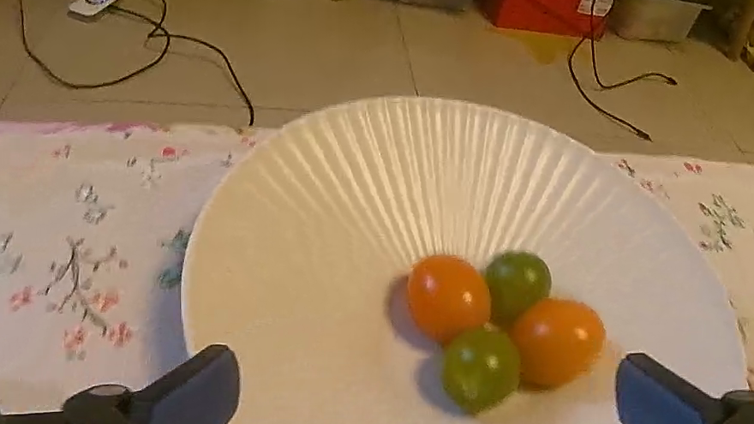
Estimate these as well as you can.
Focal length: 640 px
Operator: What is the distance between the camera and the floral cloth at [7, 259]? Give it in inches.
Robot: Around 8.7 inches.
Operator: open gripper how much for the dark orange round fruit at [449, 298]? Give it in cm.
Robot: Around 3.1 centimetres.
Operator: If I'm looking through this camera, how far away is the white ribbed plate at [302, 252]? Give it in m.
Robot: Around 0.239 metres.
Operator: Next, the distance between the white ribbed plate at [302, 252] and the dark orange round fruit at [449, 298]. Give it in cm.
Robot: Around 5.8 centimetres.
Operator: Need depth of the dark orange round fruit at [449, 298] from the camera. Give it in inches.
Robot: Around 9.2 inches.
